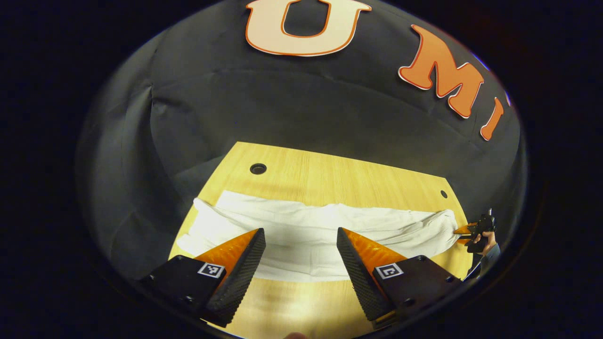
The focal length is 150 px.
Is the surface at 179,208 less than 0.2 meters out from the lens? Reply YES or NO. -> NO
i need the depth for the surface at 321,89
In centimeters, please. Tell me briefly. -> Measured from the camera, the surface at 321,89 is 37.1 centimeters away.
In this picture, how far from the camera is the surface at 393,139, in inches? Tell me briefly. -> The surface at 393,139 lies at roughly 18.2 inches from the camera.
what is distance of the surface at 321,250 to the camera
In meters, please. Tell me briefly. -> The surface at 321,250 has a depth from the camera of 0.287 meters.
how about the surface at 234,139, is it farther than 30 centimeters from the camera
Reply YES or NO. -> YES
